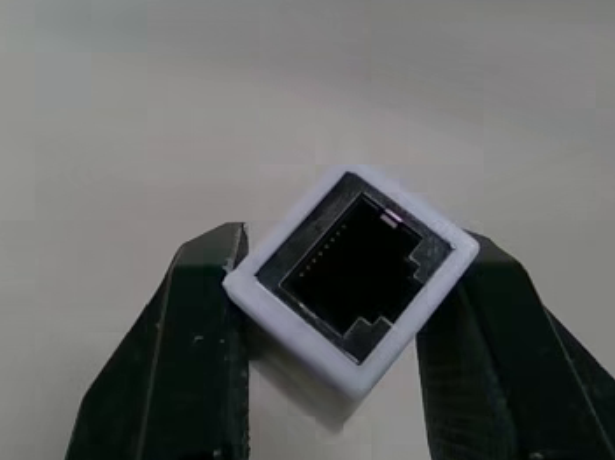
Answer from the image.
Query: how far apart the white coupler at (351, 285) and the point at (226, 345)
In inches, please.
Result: About 0.6 in
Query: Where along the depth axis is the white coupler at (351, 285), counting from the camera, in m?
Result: About 0.076 m
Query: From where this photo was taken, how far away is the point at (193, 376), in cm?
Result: About 6.5 cm
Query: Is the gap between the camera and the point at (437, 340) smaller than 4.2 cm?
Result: Nope
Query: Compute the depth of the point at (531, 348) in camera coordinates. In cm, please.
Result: About 6.9 cm
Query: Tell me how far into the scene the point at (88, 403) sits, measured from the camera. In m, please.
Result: About 0.064 m
